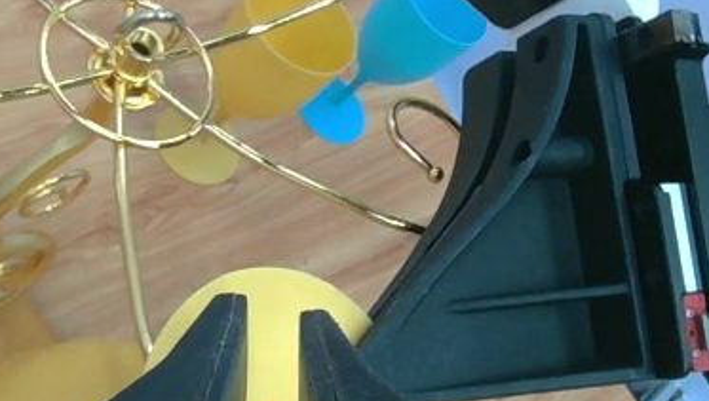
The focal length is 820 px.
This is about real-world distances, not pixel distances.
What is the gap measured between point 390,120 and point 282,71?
0.253 m

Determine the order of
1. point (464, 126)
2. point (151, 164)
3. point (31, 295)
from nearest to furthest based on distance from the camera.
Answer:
point (464, 126), point (31, 295), point (151, 164)

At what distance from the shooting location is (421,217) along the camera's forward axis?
0.761 meters

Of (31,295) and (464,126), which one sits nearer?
(464,126)

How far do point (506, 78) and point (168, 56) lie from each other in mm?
102

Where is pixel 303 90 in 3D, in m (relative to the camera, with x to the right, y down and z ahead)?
(-0.036, -0.073, 0.549)

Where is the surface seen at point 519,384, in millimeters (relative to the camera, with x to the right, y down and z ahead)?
(41, 47, 213)

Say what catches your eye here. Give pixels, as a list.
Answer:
- wine glass rack [118, 67]

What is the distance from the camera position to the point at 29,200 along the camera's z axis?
0.999 feet

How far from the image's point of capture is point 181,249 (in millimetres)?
602

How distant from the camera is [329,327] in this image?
127mm

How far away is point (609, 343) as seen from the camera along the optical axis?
22.6 cm

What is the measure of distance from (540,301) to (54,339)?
36.9 cm

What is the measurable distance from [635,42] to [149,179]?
1.466 ft

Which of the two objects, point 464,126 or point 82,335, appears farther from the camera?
point 82,335

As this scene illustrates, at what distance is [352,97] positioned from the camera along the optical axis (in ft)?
2.525

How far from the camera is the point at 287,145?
70.6 cm

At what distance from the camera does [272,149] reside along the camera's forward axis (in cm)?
69.4
